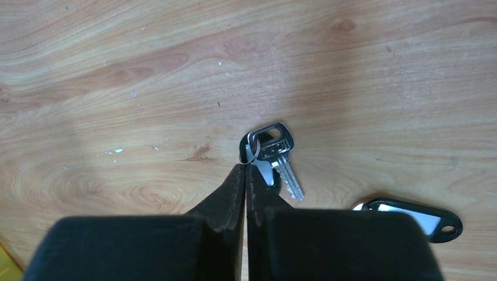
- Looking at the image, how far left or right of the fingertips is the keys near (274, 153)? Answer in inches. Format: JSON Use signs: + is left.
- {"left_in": -0.9}
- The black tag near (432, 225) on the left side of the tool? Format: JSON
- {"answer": false}
